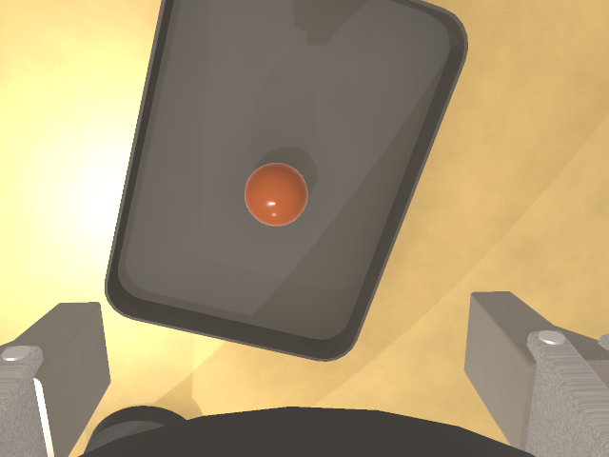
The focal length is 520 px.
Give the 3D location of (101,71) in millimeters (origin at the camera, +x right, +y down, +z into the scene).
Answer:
(-124, -95, 318)

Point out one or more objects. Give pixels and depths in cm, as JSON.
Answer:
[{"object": "ball", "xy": [276, 194], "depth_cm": 30.8}, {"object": "tray", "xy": [301, 111], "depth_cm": 33.2}]

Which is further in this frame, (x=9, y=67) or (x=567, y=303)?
(x=567, y=303)

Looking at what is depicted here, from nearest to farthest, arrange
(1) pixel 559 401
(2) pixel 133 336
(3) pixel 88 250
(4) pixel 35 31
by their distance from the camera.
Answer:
(1) pixel 559 401 → (4) pixel 35 31 → (3) pixel 88 250 → (2) pixel 133 336

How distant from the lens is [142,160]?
13.18 inches

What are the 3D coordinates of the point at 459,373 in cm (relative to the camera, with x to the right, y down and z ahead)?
(12.3, 11.5, 41.3)

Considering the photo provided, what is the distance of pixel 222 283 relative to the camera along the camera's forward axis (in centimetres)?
36.8

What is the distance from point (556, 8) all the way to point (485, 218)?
140 millimetres

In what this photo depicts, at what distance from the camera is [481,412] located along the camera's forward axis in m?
0.428

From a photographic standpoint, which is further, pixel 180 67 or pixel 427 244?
pixel 427 244

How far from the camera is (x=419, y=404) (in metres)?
0.420

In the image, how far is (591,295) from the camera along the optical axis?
15.65 inches

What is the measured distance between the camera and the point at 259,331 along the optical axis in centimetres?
37.5

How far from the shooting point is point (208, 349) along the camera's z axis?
389 millimetres

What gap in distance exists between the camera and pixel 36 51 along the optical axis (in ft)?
1.021

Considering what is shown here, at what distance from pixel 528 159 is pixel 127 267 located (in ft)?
0.933

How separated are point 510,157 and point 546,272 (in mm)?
96

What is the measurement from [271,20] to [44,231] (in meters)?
0.203
